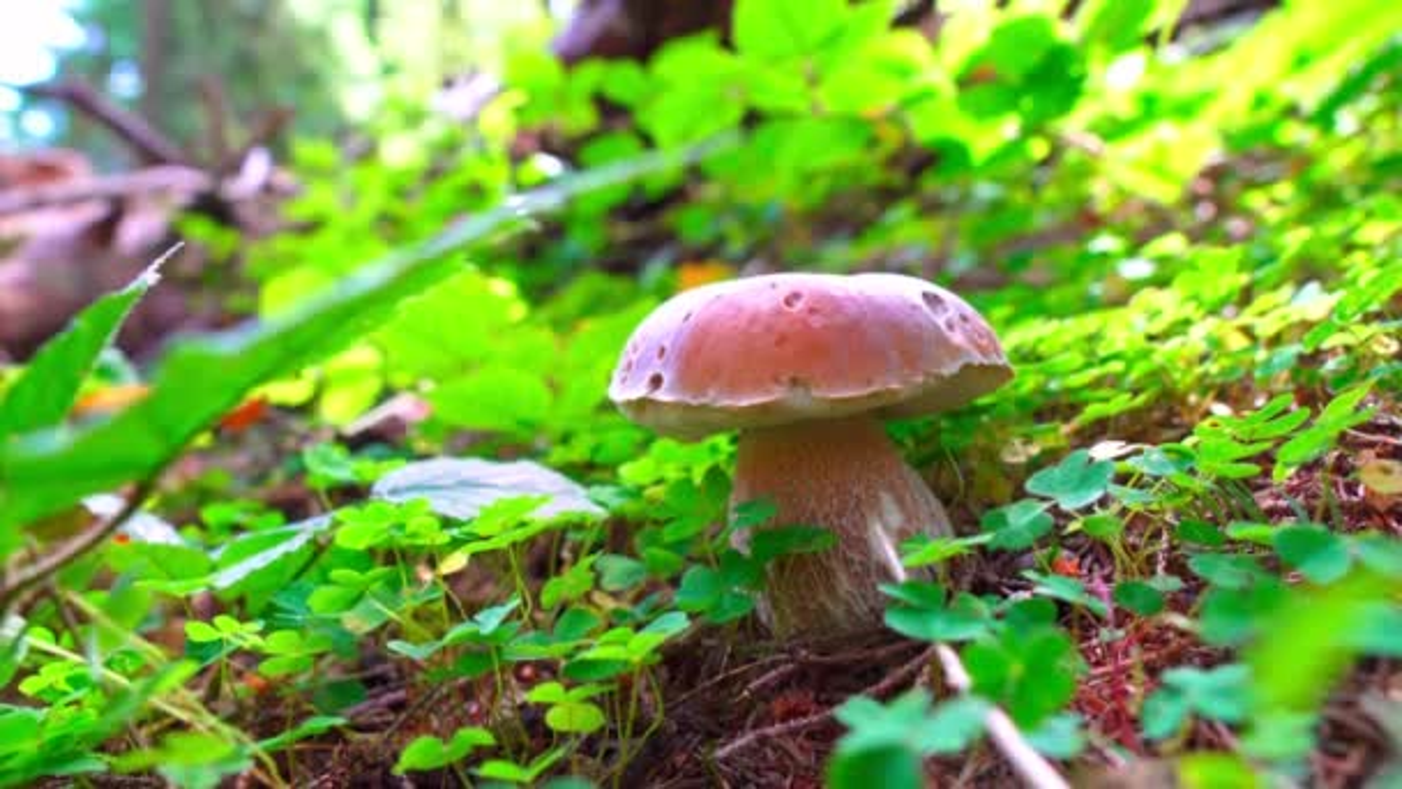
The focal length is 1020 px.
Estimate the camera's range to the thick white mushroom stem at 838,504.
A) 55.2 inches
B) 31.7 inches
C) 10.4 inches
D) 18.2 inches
C) 10.4 inches
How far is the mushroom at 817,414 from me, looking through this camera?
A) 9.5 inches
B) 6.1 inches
A) 9.5 inches
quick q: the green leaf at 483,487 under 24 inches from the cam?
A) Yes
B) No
A) Yes
